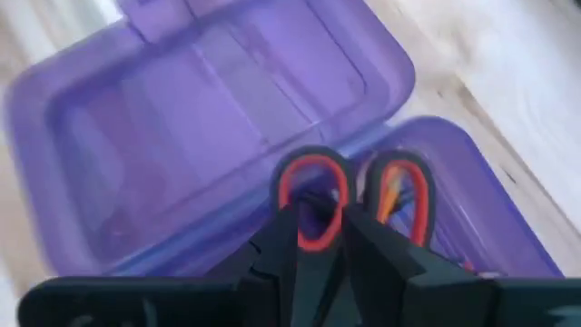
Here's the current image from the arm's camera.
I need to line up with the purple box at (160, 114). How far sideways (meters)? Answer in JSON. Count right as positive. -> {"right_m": -0.099}
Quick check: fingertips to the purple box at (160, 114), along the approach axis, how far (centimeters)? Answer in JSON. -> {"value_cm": 9.9}
